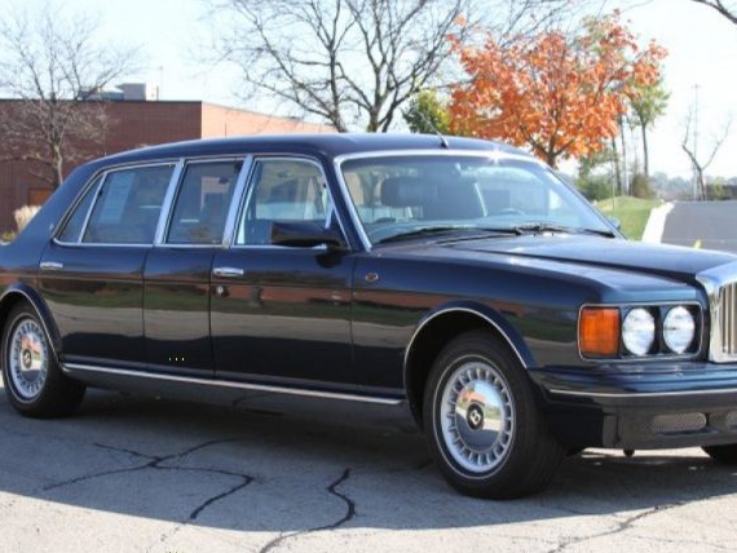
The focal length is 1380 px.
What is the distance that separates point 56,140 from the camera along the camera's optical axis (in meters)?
49.4

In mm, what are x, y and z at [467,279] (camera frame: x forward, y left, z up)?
(6159, -444, -14)

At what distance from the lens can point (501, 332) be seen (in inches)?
235

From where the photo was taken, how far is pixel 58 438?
26.5 ft

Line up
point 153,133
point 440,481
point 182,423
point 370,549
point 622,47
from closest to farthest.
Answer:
point 370,549, point 440,481, point 182,423, point 622,47, point 153,133

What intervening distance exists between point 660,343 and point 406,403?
128 centimetres

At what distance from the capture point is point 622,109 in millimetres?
28623

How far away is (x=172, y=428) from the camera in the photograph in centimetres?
844

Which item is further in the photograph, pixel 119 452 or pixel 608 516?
pixel 119 452

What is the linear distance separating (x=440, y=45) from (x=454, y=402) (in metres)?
24.8

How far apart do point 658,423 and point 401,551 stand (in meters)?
1.25

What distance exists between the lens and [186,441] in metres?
7.94

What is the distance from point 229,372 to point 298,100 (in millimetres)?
24286

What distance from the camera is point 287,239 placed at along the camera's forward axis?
22.3ft

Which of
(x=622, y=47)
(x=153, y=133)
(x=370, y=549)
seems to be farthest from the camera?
(x=153, y=133)

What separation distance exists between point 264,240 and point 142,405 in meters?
2.60

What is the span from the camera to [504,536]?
18.1 ft

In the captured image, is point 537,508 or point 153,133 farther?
point 153,133

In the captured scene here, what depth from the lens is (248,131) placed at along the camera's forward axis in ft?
181

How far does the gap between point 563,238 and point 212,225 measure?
1986 mm

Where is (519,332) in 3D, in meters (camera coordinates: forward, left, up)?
(5.92, -0.65, -0.24)

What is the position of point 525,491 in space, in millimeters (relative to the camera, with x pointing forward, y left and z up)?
(6062, -696, -954)

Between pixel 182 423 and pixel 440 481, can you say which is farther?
pixel 182 423
